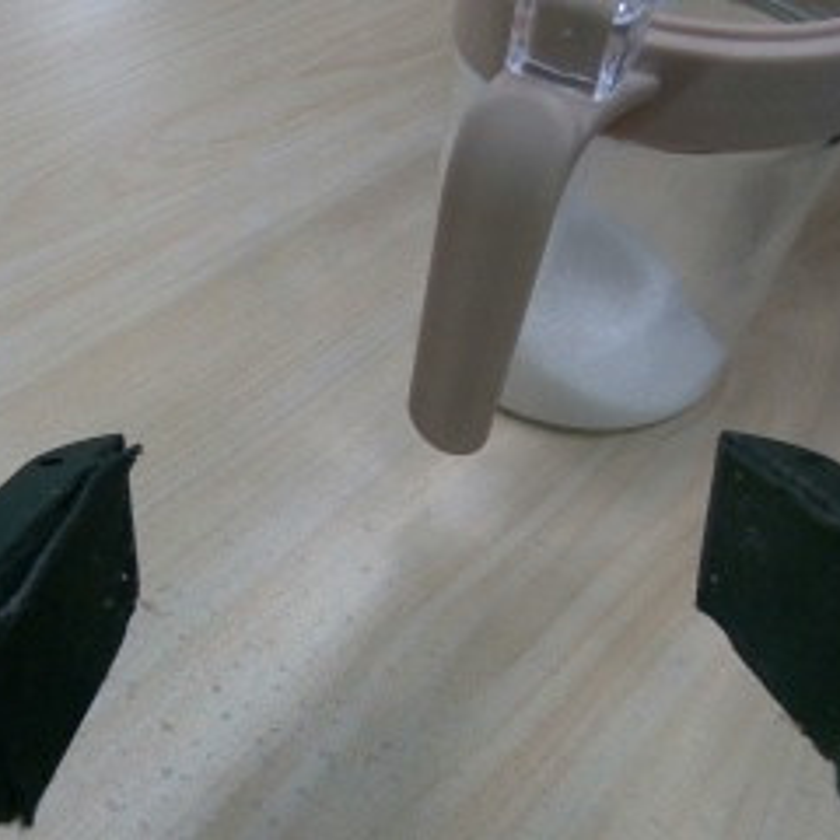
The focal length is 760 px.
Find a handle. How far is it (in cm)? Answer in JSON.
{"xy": [526, 131], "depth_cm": 10.7}
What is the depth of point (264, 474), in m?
0.173
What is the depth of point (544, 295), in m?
0.157
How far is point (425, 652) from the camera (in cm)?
14.7
